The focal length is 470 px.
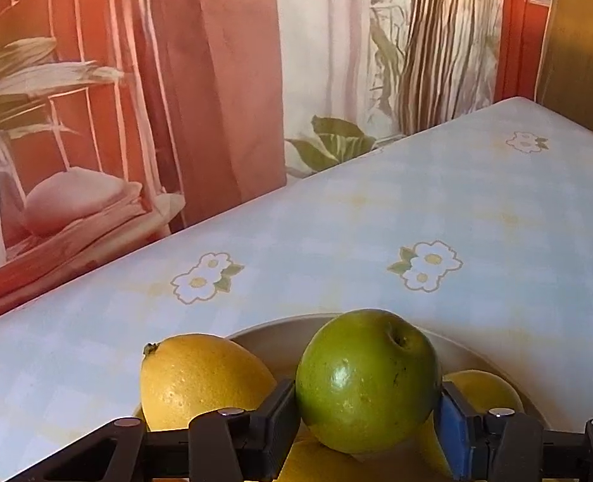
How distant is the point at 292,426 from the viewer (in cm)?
13.4

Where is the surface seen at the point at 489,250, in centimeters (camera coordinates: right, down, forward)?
(12.4, 0.5, 28.9)

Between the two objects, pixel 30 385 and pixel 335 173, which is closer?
pixel 30 385

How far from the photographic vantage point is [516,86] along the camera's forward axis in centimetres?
55.9

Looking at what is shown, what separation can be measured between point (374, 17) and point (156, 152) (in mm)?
234

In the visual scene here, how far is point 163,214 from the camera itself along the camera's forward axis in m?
0.420

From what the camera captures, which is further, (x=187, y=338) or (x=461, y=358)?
(x=461, y=358)

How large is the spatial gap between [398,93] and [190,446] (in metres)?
0.468

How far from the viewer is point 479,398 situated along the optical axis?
0.157 m

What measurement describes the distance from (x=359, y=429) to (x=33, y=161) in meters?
0.315

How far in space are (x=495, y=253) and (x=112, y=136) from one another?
295 millimetres

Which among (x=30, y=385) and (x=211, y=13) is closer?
(x=30, y=385)

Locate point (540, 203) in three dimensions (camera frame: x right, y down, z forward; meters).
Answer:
(0.181, -0.031, 0.323)

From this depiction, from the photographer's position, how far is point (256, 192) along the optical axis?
47.6 cm

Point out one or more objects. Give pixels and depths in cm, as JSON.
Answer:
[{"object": "green apple", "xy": [368, 380], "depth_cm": 13.0}]

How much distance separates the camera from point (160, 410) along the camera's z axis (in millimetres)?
166

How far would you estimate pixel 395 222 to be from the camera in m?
0.317

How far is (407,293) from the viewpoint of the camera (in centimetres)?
26.7
